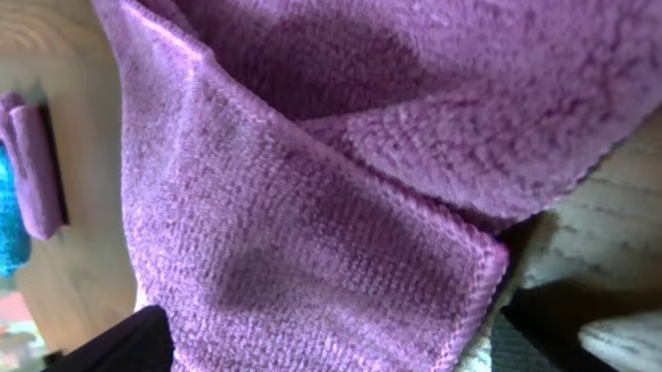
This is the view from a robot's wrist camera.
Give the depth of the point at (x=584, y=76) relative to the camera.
Approx. 7 centimeters.
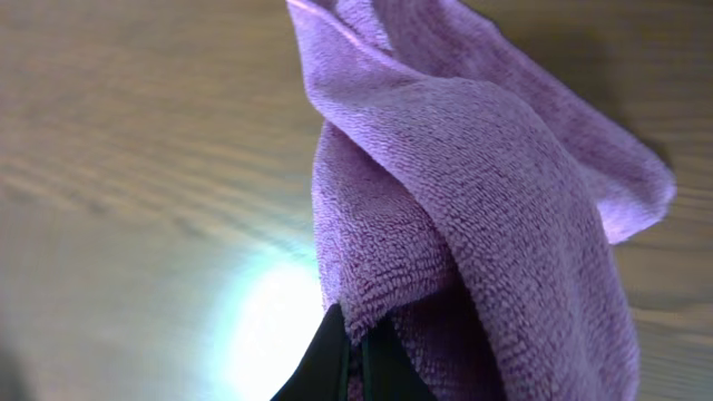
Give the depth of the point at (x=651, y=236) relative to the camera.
Approx. 21 centimeters.
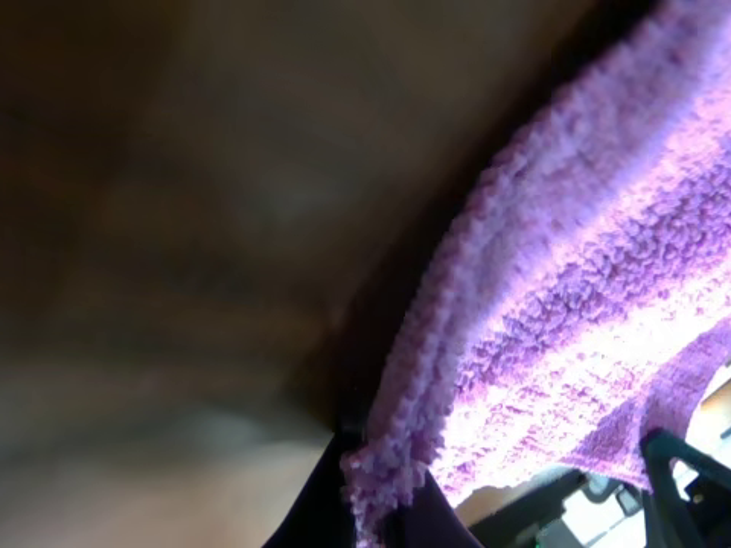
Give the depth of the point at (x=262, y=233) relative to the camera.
Approx. 5 centimeters.
